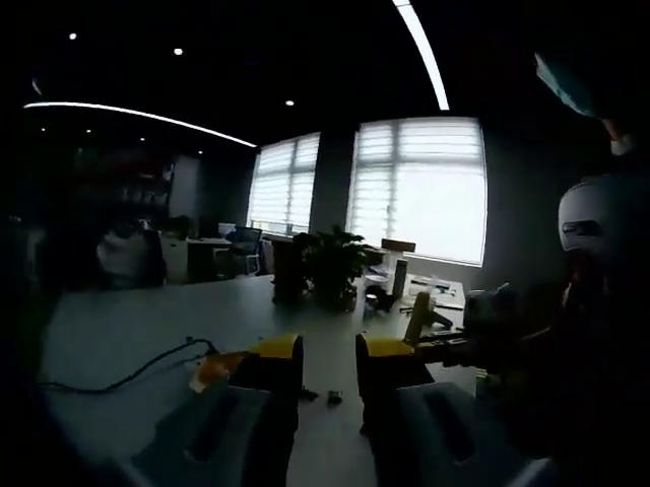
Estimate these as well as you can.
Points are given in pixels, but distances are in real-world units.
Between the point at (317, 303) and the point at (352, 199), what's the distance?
~206.4 cm
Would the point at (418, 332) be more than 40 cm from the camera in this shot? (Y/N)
N
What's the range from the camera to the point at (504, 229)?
~174.6 cm
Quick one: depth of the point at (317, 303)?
~94.8 cm
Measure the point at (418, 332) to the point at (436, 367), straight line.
~35.5 cm
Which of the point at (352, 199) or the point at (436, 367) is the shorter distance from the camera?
the point at (436, 367)
